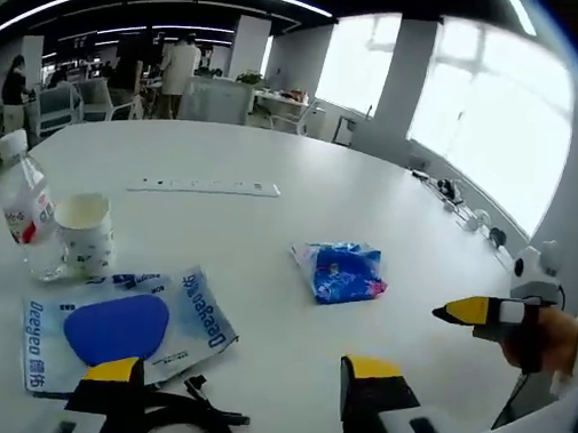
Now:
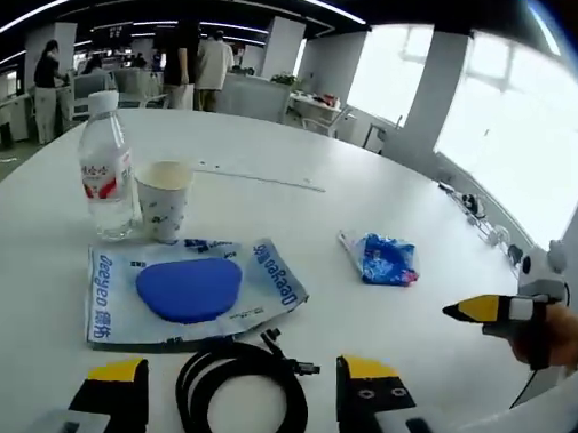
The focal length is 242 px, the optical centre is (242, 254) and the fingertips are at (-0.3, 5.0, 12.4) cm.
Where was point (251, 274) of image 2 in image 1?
[178, 311]
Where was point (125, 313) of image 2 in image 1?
[57, 360]
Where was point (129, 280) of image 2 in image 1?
[59, 326]
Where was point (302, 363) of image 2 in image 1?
[230, 414]
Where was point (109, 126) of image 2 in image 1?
[21, 169]
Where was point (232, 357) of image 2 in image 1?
[159, 405]
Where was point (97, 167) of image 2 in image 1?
[15, 213]
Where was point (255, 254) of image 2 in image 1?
[185, 286]
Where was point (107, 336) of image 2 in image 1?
[41, 384]
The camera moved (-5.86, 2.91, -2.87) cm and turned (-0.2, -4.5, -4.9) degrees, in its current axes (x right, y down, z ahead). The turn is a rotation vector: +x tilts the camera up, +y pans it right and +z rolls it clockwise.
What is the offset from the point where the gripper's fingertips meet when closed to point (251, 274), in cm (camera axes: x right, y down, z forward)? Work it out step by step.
In image 1: (178, 311)
Lens distortion: small
With the camera's turn undone = (178, 311) rotated by (0.2, 4.5, 4.9) degrees = (194, 304)
Parallax in x = 194 − 251 = -57 px
Pixels from centre = 194 − 242 = -48 px
Depth = (focal length × move right − pixels from centre × move ahead) ÷ parallax = (242 × (-5.86) − (-48) × (-2.87)) ÷ (-57) = (-1418.12 − 137.76) ÷ (-57) = -1555.88 ÷ (-57) = 27.3 cm
Right of the camera = (x − centre x) × depth ÷ focal length = (251 − 242) × 27.3 ÷ 242 = 1.0 cm
Down from the camera = (y − centre y) × depth ÷ focal length = (274 − 254) × 27.3 ÷ 242 = 2.3 cm
Offset = (right, down, depth) − fingertips = (1.0, 2.3, 27.3) − (-0.3, 5.0, 12.4) = (1.3, -2.7, 14.9) cm
Between the fingers? no
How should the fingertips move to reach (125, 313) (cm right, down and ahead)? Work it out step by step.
In image 1: (57, 360)
Lens distortion: too large to triangulate
Estimated depth ≈ 20.1 cm
Right of the camera ≈ -10.8 cm
Down from the camera ≈ 5.5 cm
Offset = (right, down, depth) − fingertips = (-10.8, 5.5, 20.1) − (-0.3, 5.0, 12.4) = (-10.5, 0.5, 7.7) cm
Between the fingers? no
